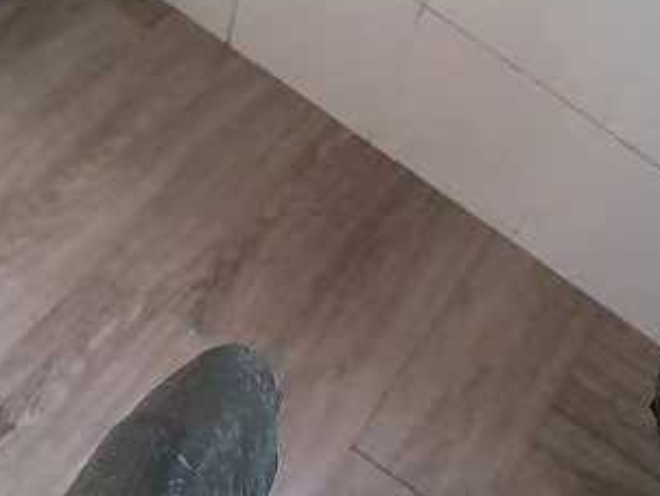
The surface at [359, 287] lies at roughly 88.6 cm from the camera.
From the lens, the surface at [451, 339] is about 88.2 cm away.
The surface at [51, 193] appears at a camera distance of 86.4 cm.
Measured point to point, the surface at [549, 132] and the surface at [51, 193] are 47.3 cm apart.
Measured point to point, the surface at [479, 296] and the surface at [92, 352] are 38.7 cm apart.
The surface at [549, 132] lies at roughly 83.2 cm from the camera.
As the crow flies, the surface at [359, 287] to the surface at [451, 339] is 10.6 cm.
